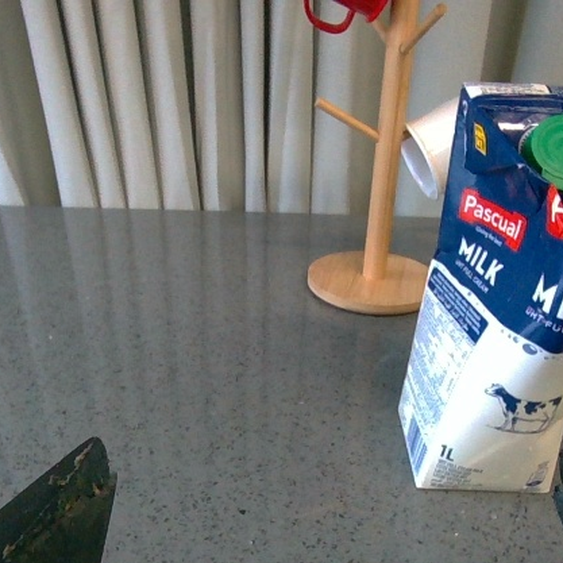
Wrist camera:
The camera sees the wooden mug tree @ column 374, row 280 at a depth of 51.4 centimeters.
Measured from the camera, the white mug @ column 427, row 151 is 43.4 centimeters away.
